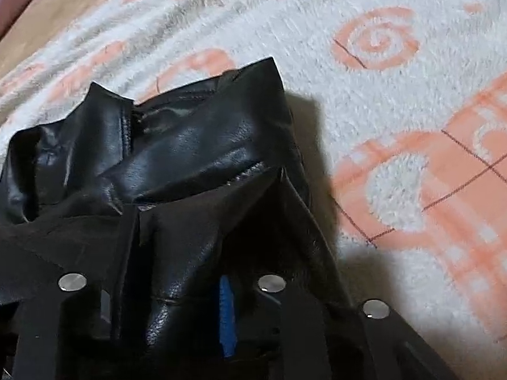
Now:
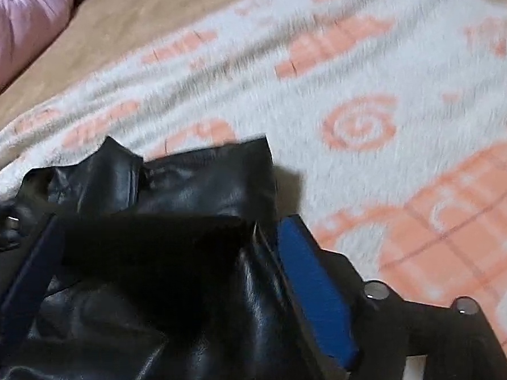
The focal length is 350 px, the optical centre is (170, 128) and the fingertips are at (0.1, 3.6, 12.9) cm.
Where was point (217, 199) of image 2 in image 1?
[223, 136]
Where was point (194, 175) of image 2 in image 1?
[192, 113]
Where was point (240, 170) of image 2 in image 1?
[246, 101]
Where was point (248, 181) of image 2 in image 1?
[256, 113]
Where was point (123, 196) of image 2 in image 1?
[115, 147]
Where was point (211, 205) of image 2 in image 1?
[216, 144]
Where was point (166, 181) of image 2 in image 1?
[161, 123]
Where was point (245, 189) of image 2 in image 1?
[254, 123]
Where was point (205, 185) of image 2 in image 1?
[207, 122]
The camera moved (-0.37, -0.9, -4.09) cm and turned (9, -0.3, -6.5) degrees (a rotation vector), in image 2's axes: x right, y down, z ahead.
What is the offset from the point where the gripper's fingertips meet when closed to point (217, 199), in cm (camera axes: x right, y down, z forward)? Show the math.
In image 1: (223, 136)
Lens distortion: small
Corrected for the turn = (223, 136) rotated by (-9, 0.3, 6.5) degrees = (221, 198)
Parallax in x = 221 - 217 = 4 px, too small to triangulate
Depth by eye ≈ 23.5 cm
Right of the camera = (x - centre x) * depth / focal length = (217 - 170) * 23.5 / 350 = 3.2 cm
Down from the camera = (y - centre y) * depth / focal length = (199 - 128) * 23.5 / 350 = 4.8 cm
From the fingertips = (right, down, depth) - fingertips = (3.2, 4.8, 23.5) - (0.1, 3.6, 12.9) = (3.1, 1.2, 10.6) cm
Between the fingers? no
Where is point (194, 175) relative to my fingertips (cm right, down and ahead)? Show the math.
In image 1: (192, 113)
Lens distortion: small
Corrected for the turn = (192, 113) rotated by (-9, 0.3, 6.5) degrees = (192, 171)
Parallax in y = 171 - 175 = -4 px, too small to triangulate
Depth by eye ≈ 28.2 cm
Right of the camera = (x - centre x) * depth / focal length = (194 - 170) * 28.2 / 350 = 1.9 cm
Down from the camera = (y - centre y) * depth / focal length = (175 - 128) * 28.2 / 350 = 3.8 cm
From the fingertips = (right, down, depth) - fingertips = (1.9, 3.8, 28.2) - (0.1, 3.6, 12.9) = (1.8, 0.2, 15.3) cm
Between the fingers? no
